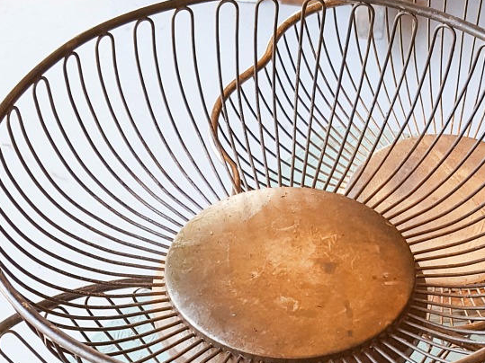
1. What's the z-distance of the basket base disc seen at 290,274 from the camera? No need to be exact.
about 65 cm
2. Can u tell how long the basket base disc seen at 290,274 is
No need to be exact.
about 10 cm
